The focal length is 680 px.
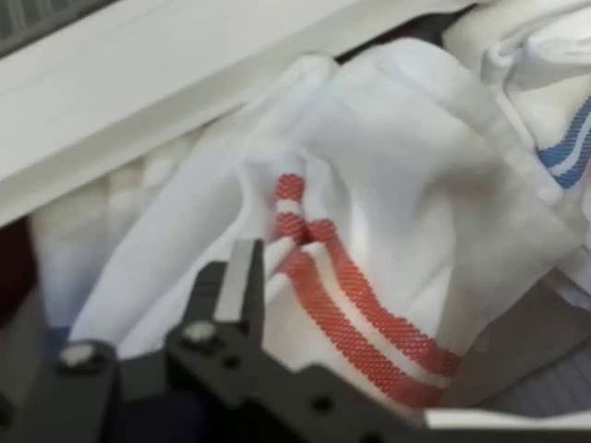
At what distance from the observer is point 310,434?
8.7 centimetres

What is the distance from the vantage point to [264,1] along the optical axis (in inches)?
8.60

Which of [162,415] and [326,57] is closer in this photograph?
[162,415]

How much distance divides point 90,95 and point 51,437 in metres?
0.150

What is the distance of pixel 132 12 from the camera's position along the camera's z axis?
23.5 cm

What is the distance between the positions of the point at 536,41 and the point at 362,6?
57 millimetres

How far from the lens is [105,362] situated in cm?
10.7

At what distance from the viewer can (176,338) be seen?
4.53 inches

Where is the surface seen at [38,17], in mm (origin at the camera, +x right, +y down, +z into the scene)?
(-95, -76, 252)

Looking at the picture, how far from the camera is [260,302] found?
13.6 cm

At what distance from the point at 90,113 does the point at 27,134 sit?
0.023 m

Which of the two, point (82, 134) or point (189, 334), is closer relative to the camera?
point (189, 334)

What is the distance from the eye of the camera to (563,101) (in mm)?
226

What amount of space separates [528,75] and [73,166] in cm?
14.9

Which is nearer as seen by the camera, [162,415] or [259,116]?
[162,415]

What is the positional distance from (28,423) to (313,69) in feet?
0.464

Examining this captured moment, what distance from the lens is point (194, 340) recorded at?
4.47 inches

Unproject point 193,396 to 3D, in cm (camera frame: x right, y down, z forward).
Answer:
(-1.6, 2.8, 11.1)

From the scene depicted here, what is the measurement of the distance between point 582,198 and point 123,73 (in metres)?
0.167

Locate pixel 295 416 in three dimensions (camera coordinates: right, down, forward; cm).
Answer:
(0.0, 2.5, 8.9)

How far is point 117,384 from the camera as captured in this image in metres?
0.104
